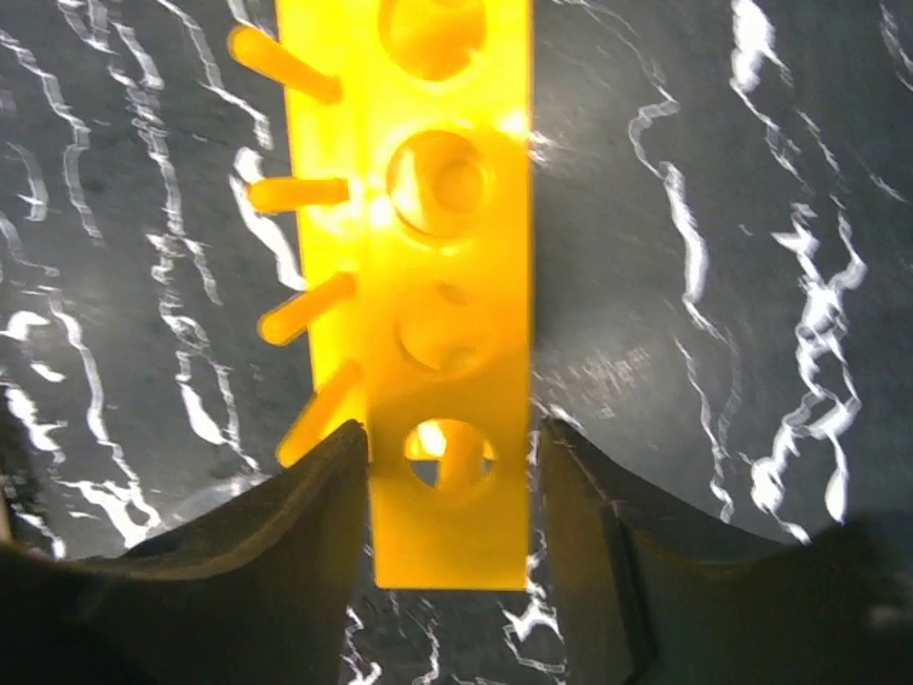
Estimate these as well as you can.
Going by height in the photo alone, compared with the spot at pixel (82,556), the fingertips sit higher.
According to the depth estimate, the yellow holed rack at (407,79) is 12 cm from the camera.
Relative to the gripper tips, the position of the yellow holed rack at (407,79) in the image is higher.
